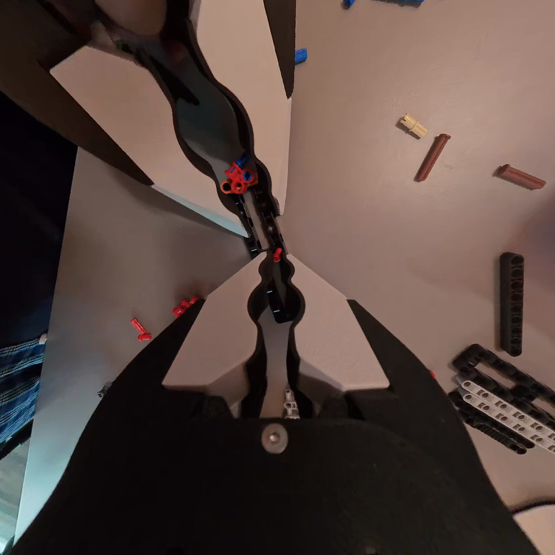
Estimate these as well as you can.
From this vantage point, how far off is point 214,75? roughly 3.2 inches
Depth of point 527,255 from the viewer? roughly 5.6 inches
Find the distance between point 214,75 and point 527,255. roughly 7.6 inches
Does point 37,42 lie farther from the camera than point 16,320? no
